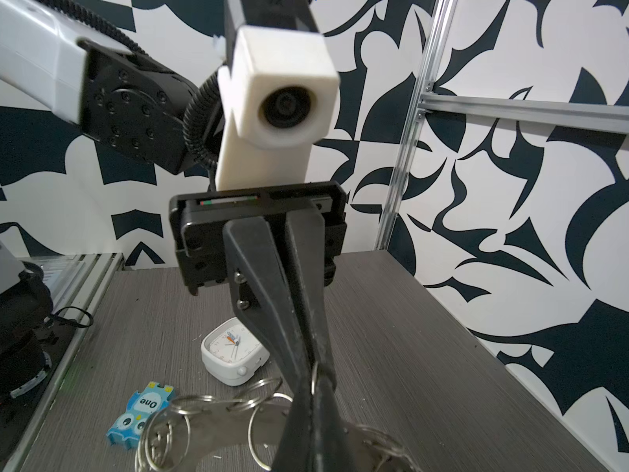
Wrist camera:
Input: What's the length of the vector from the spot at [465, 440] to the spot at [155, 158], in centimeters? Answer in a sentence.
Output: The segment joining the spot at [465, 440] and the spot at [155, 158] has a length of 49.5 cm.
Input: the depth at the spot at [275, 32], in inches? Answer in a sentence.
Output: The camera is separated from the spot at [275, 32] by 3.3 in.
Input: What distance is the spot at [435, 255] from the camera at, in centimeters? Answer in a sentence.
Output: From the viewpoint of this photo, the spot at [435, 255] is 68.6 cm away.
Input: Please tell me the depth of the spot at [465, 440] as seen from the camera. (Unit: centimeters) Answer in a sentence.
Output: The z-distance from the camera to the spot at [465, 440] is 36.9 cm.
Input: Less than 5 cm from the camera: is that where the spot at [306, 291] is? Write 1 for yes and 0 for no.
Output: 0
